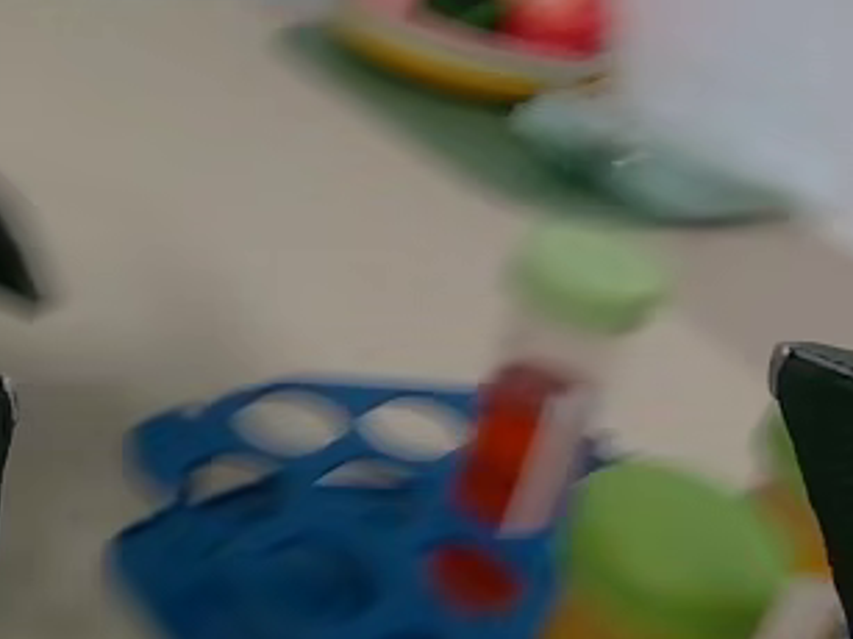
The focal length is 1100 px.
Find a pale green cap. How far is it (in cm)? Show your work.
Position in the image: (662, 545)
Endpoints: (571, 510), (772, 598)
Apparent span = √((772 - 571)² + (598 - 510)²) = 219 px
Physical span ≈ 3.1 cm
Depth = focal length × physical span / apparent span = 1100 × 3.1 / 219 = 15.6 cm
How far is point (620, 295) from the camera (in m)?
0.244
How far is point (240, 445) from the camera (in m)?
0.291
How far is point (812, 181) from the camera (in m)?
0.616
